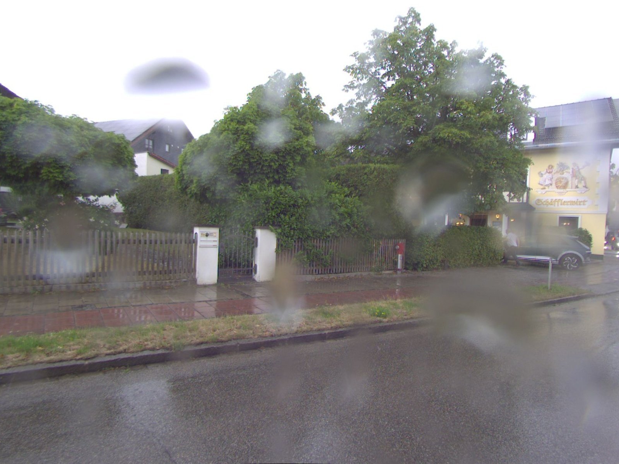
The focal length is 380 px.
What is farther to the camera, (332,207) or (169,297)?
(332,207)

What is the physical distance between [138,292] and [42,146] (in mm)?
5044

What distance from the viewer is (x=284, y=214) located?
9.68 m

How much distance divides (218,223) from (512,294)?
759 centimetres

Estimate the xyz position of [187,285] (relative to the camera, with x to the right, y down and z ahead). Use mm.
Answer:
(-2678, 1138, 8221)

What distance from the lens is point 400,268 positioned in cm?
1306

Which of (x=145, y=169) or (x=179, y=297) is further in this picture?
(x=145, y=169)

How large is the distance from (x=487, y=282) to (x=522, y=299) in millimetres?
2298

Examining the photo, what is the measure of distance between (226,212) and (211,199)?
46.5 inches

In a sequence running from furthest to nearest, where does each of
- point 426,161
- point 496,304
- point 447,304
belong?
1. point 426,161
2. point 496,304
3. point 447,304

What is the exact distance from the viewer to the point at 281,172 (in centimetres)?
966

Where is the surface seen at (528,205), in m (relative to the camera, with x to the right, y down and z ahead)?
(13.44, -1.57, 24.20)

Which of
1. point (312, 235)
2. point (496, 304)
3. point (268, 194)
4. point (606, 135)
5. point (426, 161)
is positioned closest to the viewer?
point (496, 304)

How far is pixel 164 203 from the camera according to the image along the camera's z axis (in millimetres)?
20120

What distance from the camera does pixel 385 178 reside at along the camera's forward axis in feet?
38.4

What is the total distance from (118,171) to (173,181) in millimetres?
1726

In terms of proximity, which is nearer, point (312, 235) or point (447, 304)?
point (447, 304)

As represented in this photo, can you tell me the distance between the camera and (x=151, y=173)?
69.0ft

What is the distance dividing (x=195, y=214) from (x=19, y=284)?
11.8 m

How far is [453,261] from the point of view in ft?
49.6

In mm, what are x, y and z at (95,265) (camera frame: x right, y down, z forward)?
(-4249, 642, 7344)

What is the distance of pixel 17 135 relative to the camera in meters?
9.11

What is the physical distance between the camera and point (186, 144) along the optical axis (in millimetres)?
9864
